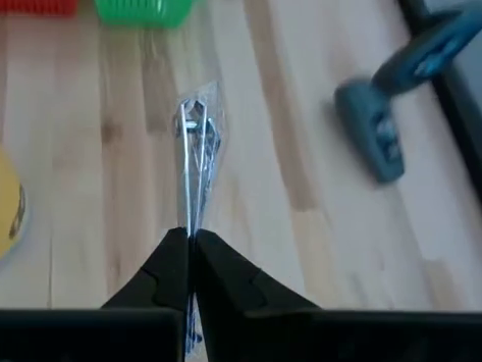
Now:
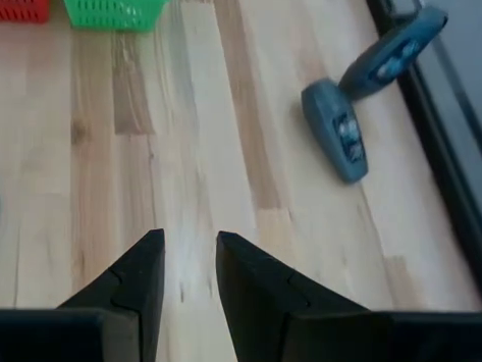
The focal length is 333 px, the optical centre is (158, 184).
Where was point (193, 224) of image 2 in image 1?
[228, 226]
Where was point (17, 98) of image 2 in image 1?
[46, 94]
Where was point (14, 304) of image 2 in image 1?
[49, 305]
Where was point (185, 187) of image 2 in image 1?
[220, 187]
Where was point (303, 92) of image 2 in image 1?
[336, 91]
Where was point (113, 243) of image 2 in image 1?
[148, 245]
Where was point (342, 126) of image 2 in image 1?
[379, 126]
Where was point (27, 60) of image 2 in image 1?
[54, 55]
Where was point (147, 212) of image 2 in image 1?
[182, 213]
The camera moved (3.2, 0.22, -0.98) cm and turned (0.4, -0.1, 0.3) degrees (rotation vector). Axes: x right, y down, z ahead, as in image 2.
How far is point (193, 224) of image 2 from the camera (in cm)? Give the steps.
Same point in image 1: (228, 226)
Lens distortion: small
With the camera's turn undone = (228, 226) rotated by (-0.4, 0.1, -0.3) degrees = (229, 228)
Parallax in x = 229 − 193 = 36 px
Pixels from centre = 229 − 158 = 71 px
Depth = (focal length × move right − pixels from centre × move ahead) / parallax = (333 × 3.2 − 71 × (-0.98)) / 36 = (1065.6 − (-69.58)) / 36 = 1135.18 / 36 = 31.5 cm
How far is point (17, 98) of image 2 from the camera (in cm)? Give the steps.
Same point in image 1: (46, 94)
Lens distortion: small
With the camera's turn undone = (46, 94) rotated by (-0.4, 0.1, -0.3) degrees = (46, 97)
Parallax in x = 46 − 17 = 29 px
Pixels from centre = 46 − 158 = -112 px
Depth = (focal length × move right − pixels from centre × move ahead) / parallax = (333 × 3.2 − (-112) × (-0.98)) / 29 = (1065.6 − 109.76) / 29 = 955.84 / 29 = 33.0 cm
